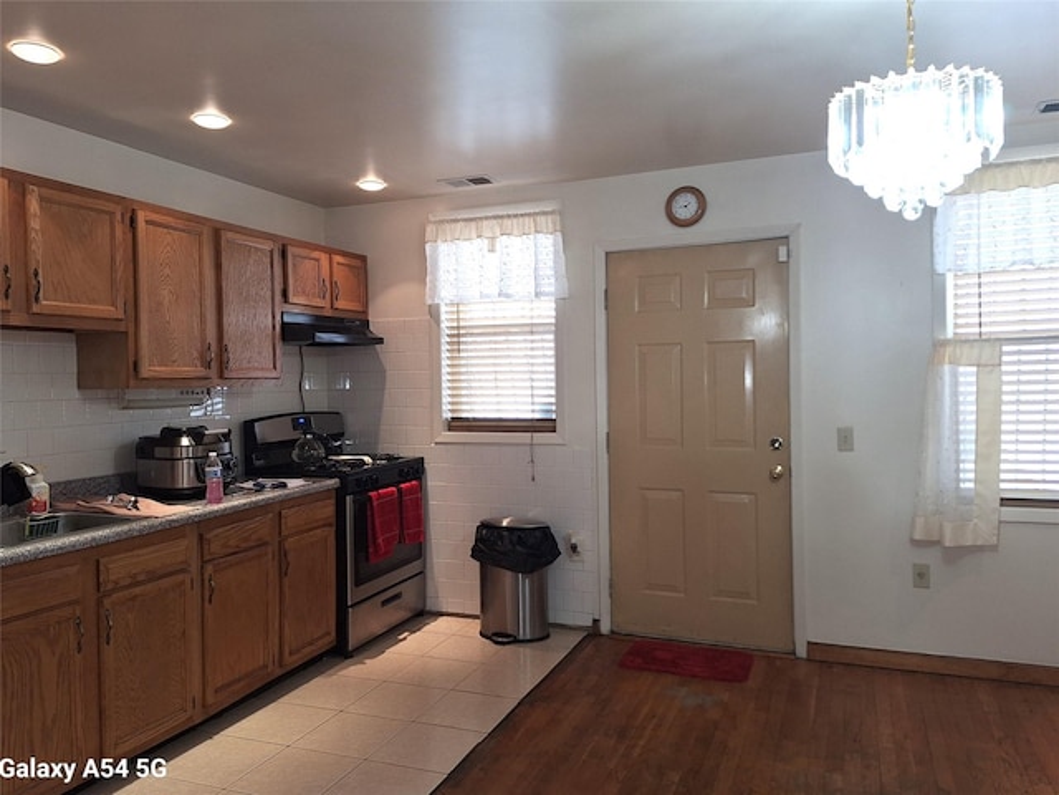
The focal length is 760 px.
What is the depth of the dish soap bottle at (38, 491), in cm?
286.0
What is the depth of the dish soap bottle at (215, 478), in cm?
321.3
